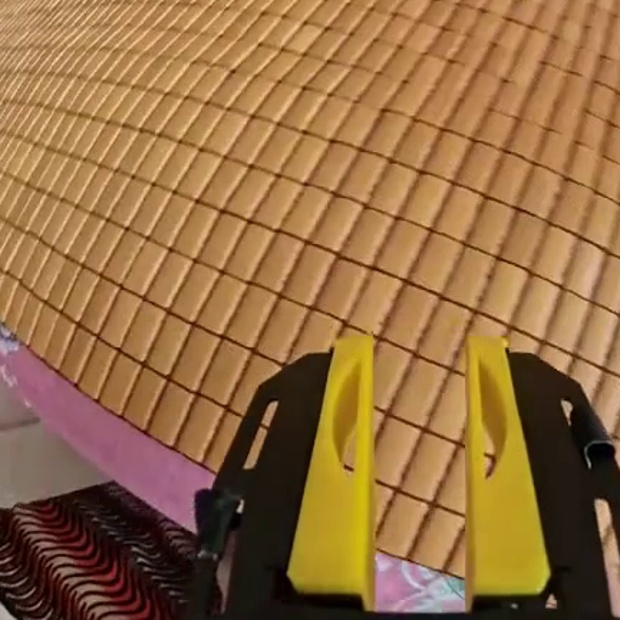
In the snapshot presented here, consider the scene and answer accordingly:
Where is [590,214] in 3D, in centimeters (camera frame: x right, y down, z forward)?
(17.1, -6.4, 20.6)

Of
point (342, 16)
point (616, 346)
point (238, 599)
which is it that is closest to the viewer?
point (238, 599)

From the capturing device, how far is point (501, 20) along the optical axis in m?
0.259

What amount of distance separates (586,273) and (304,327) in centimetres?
17.2

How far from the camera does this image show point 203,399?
0.239m

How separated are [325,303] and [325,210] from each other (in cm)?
5.9

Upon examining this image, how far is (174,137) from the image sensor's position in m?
0.290

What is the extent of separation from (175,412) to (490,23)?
36.9 cm

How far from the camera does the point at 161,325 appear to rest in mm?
257

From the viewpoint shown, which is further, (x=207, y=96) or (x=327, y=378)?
(x=207, y=96)

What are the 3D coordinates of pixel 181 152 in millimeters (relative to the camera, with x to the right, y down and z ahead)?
(-98, -113, 285)

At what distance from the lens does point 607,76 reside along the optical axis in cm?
22.6

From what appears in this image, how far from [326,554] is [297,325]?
0.178 meters

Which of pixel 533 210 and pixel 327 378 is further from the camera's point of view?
pixel 533 210

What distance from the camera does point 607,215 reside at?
0.203m

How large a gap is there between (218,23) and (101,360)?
293 mm

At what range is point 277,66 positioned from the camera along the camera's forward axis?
0.288m

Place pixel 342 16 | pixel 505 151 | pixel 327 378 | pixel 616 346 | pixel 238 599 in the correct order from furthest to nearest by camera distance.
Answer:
pixel 342 16
pixel 505 151
pixel 616 346
pixel 327 378
pixel 238 599

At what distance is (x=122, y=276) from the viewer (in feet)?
0.892

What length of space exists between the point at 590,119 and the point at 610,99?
0.034 m

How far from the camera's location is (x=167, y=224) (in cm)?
27.3

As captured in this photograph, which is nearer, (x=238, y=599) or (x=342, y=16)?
(x=238, y=599)

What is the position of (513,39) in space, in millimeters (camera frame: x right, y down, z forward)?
(146, -221, 252)
